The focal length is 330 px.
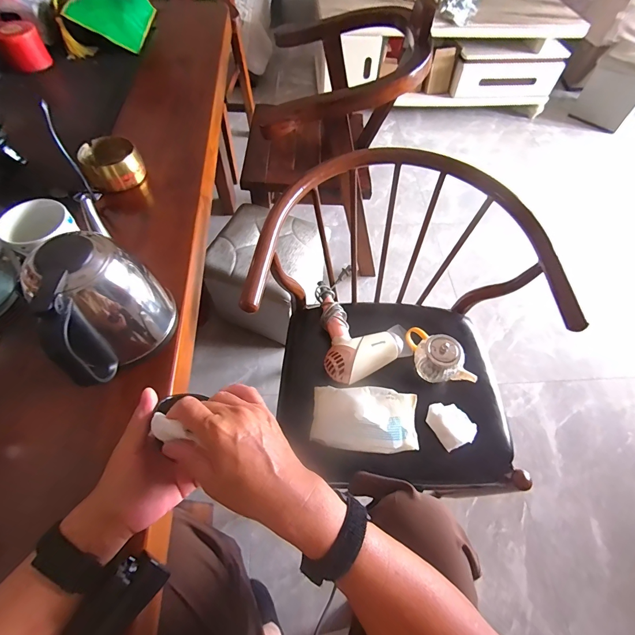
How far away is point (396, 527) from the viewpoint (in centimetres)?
34.9

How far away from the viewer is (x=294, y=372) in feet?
2.333

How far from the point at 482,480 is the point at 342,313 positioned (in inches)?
16.42

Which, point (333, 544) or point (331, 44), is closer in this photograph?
point (333, 544)

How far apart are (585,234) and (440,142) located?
1.004m

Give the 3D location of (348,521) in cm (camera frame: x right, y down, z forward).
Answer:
(2.5, 16.6, 27.1)

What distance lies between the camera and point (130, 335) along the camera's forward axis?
0.456 meters

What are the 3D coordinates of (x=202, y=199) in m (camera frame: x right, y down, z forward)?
(-0.212, -0.219, 0.617)

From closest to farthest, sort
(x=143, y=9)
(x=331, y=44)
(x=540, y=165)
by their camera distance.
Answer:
1. (x=143, y=9)
2. (x=331, y=44)
3. (x=540, y=165)

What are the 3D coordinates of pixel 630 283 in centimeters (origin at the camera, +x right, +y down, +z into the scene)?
(173.3, -19.0, 184.3)

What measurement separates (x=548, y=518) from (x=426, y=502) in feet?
2.977

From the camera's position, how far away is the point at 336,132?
909mm

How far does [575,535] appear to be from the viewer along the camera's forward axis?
94.1cm

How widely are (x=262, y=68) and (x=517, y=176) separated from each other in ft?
5.983

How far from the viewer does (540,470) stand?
1020 mm

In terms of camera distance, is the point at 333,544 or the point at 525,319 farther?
the point at 525,319

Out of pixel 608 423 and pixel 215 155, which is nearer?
pixel 215 155

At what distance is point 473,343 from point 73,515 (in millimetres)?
725

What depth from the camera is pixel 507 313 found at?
1.328 metres

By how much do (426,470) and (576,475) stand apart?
72.0 centimetres

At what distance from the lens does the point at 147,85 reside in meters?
0.815

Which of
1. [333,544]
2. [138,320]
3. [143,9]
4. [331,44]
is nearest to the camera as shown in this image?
[333,544]

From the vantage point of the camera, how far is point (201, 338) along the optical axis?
1228 mm
